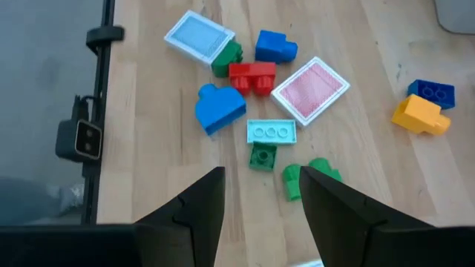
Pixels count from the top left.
Width across the yellow block, please.
Approximately 4.1 cm.
I'm about to grab the playing card located at 312,88. How wide is it?
Approximately 6.4 cm.
What's the depth to the playing card located at 312,88?
Approximately 32.7 cm.
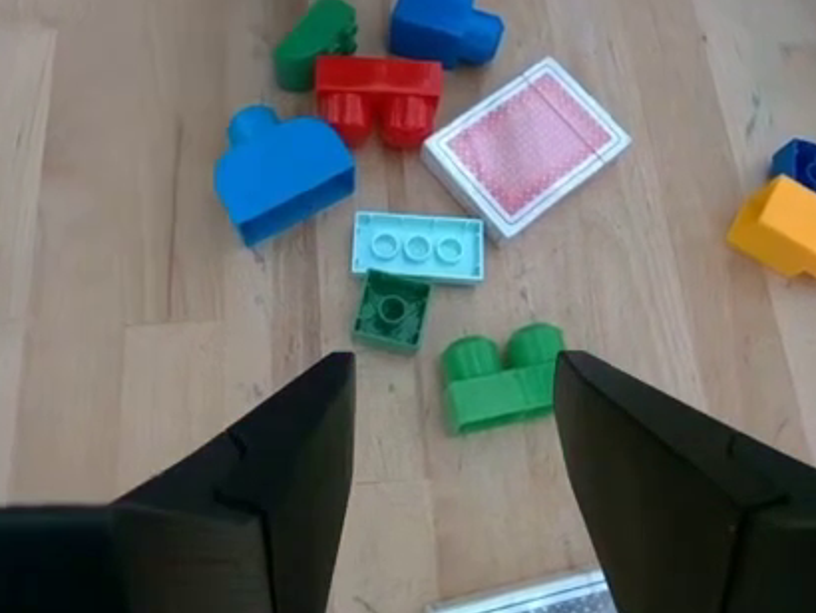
What's the depth to the playing card located at 536,136?
Approximately 33.3 cm.
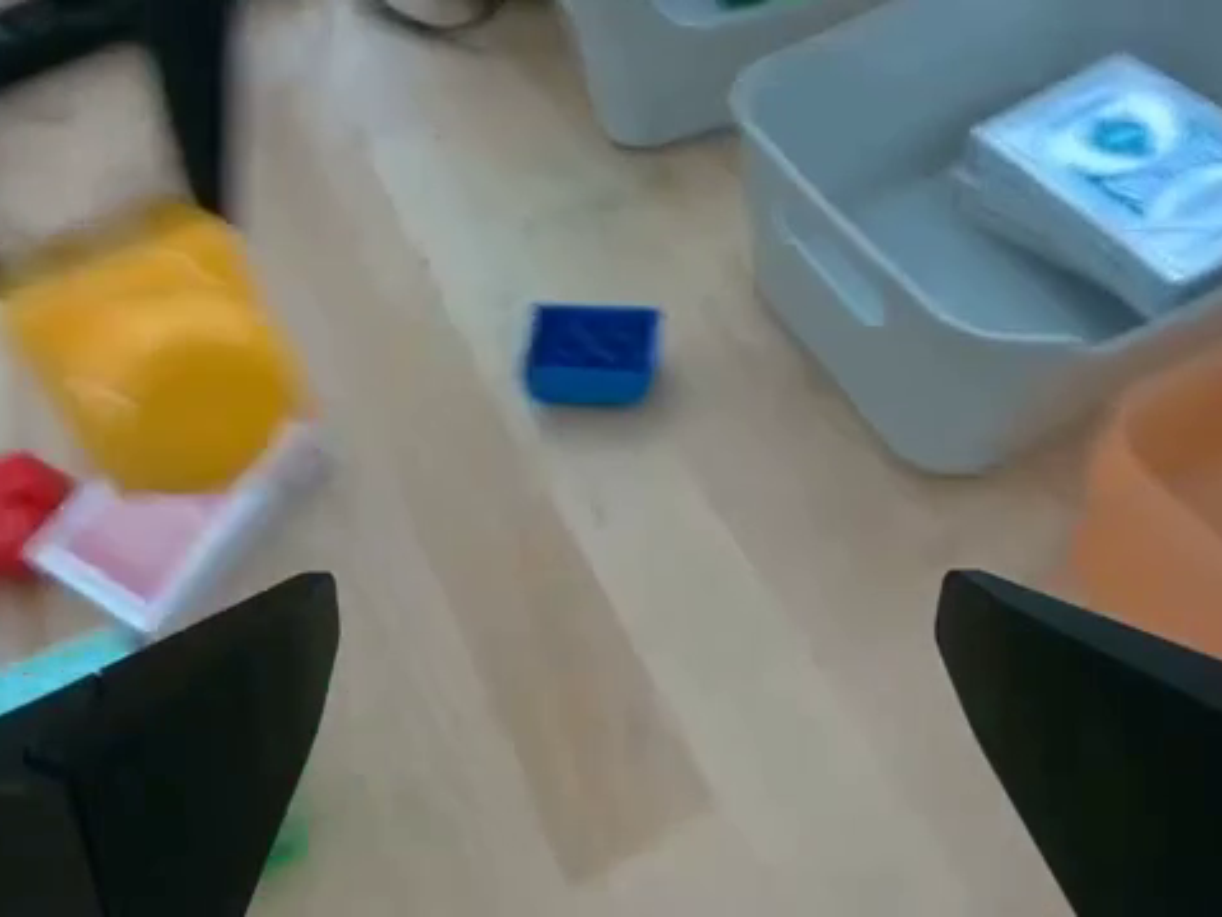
What's the depth to the blue block located at 594,342?
Approximately 30.0 cm.
